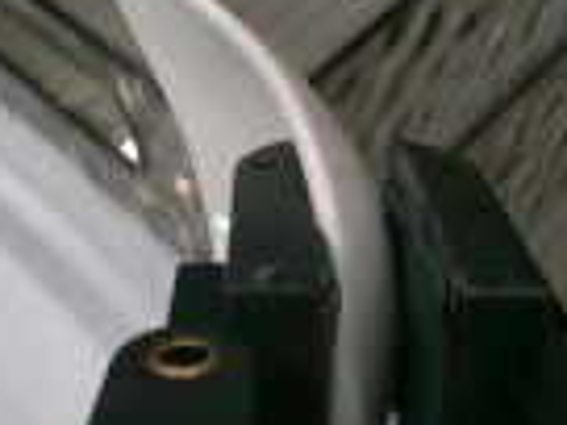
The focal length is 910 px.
what depth is the surface at x=281, y=2 at
Answer: Approx. 28.2 centimetres.
How far away does the surface at x=514, y=302 sit from the point where this was shot?
Answer: Approx. 7.4 centimetres.
Report the depth value at the surface at x=298, y=60.
Answer: Approx. 26.7 centimetres.
Guess how far the surface at x=469, y=72 is from the lens.
Answer: Approx. 22.9 centimetres.
Estimate how far from the lens the surface at x=552, y=164 is.
Answer: Approx. 22.3 centimetres.
How far off is the surface at x=485, y=18 from whoever took this picture?
Answer: Approx. 21.6 centimetres.
depth from camera for the surface at x=489, y=422
Answer: Approx. 7.6 centimetres.
